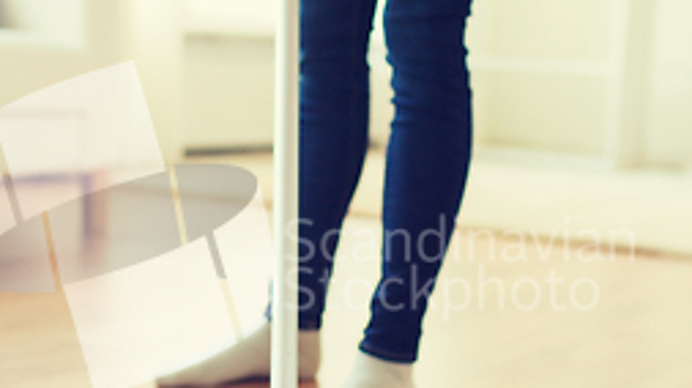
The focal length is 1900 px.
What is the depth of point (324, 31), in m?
2.11
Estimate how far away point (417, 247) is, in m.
2.04
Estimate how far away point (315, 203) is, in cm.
214.8
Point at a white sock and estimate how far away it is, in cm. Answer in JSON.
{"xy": [247, 362], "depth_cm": 228.4}
